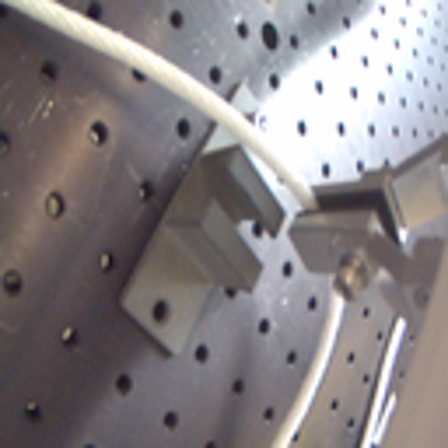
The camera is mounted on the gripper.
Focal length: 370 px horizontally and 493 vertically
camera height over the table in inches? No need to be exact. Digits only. 5
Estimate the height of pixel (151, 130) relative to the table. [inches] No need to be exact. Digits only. 0
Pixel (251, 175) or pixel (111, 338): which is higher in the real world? pixel (251, 175)
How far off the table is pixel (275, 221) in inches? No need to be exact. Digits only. 1
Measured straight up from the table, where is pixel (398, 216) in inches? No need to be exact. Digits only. 3
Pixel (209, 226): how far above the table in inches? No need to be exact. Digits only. 1
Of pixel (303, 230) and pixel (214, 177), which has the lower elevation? pixel (214, 177)
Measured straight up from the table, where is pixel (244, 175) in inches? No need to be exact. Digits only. 1
